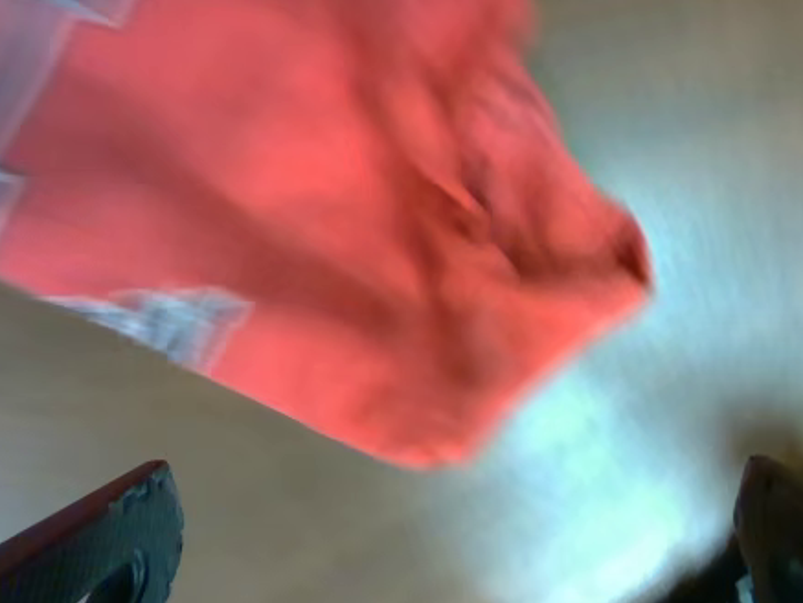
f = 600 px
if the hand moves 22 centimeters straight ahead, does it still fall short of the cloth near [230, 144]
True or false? false
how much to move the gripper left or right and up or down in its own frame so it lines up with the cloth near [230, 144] 7.4 centimeters to the left / 2.8 centimeters up
